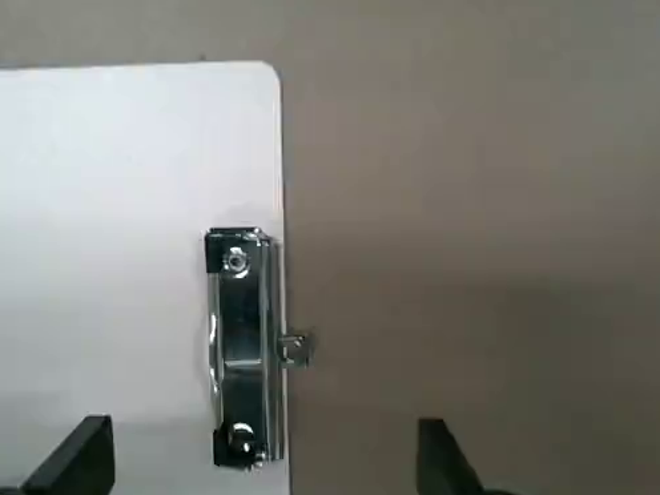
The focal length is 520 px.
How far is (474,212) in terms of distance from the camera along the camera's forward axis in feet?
0.673

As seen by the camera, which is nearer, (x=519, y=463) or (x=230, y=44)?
(x=230, y=44)

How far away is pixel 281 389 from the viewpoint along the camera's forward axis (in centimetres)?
20.9

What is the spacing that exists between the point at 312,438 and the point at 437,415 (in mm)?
53

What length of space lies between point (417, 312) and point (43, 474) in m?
0.144

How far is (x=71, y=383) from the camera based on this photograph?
0.208 meters

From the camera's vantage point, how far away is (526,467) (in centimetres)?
21.8

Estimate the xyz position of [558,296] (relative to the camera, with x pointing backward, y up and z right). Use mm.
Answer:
(-210, -19, 90)

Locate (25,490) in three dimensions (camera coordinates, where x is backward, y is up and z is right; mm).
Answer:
(-101, -50, -63)

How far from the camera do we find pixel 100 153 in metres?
0.197

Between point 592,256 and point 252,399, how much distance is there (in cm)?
14.5

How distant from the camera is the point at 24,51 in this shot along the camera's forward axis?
7.56 inches

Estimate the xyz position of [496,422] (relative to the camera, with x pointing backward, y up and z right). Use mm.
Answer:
(-216, -72, 69)

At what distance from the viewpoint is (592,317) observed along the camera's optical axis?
8.33 inches

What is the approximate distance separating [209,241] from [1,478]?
0.143 meters

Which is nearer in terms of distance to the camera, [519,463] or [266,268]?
[266,268]

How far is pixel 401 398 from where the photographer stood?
213mm

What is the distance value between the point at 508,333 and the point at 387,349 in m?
0.049

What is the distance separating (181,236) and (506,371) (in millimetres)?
142

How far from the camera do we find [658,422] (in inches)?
8.57
